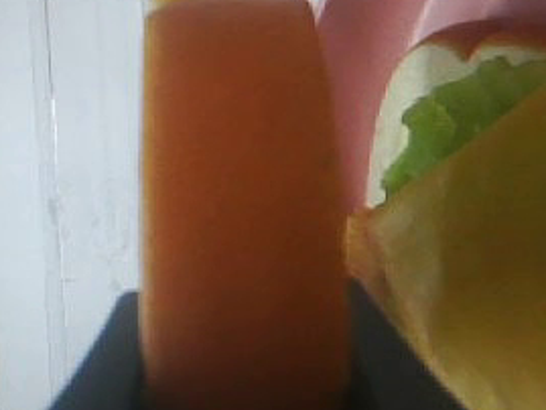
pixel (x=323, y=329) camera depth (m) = 0.090
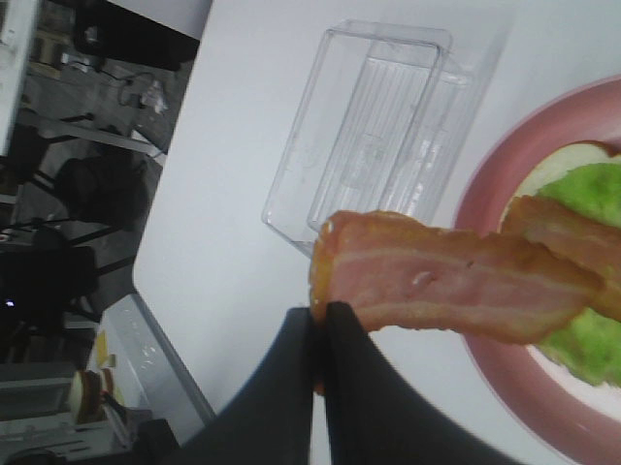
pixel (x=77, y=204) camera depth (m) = 2.425
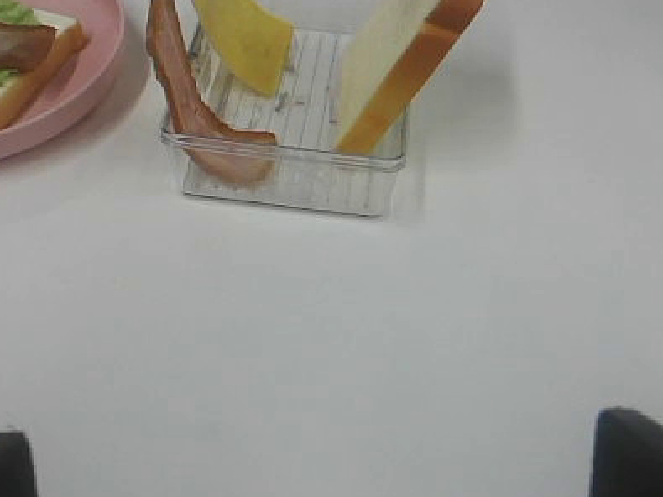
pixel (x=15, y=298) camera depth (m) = 0.426
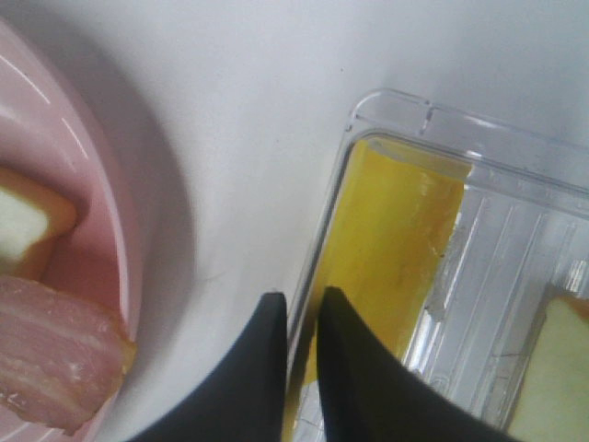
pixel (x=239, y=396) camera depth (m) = 0.073
